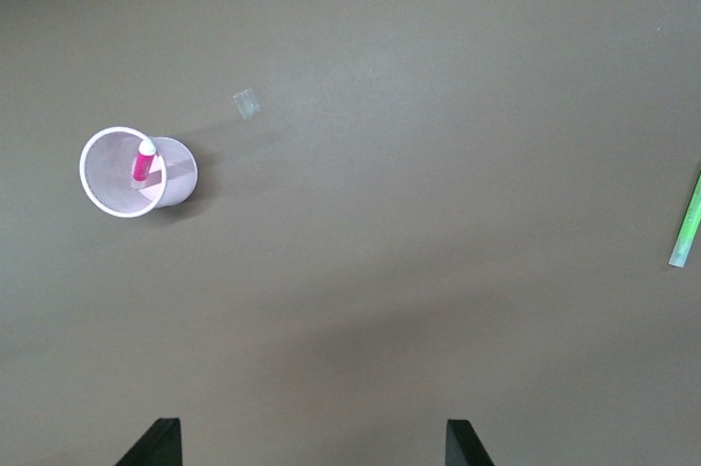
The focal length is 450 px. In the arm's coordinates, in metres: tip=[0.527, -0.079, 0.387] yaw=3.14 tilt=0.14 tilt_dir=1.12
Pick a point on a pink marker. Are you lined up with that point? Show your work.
Pink marker: pixel (147, 150)
Spot straight below the gripper: (355, 239)
Gap right in the image ≈ -0.197 m
Gap up in the image ≈ 0.110 m
Image right, in the arm's axes = (cos(yaw), sin(yaw)) = (cos(3.14), sin(3.14)) = (-1.000, 0.002)
Image up, in the arm's axes = (-sin(yaw), cos(yaw)) = (-0.002, -1.000)
Move = gap right × image right + gap up × image up = -0.197 × (-1.000, 0.002) + 0.110 × (-0.002, -1.000) = (0.197, -0.110) m
New position = tip + move = (0.527, -0.079) + (0.197, -0.110) = (0.724, -0.189) m
Distance to move = √(0.197² + (-0.110)²) = 0.226 m
Lined up (within 0.02 m)? 0.226 ≥ 0.02, so no
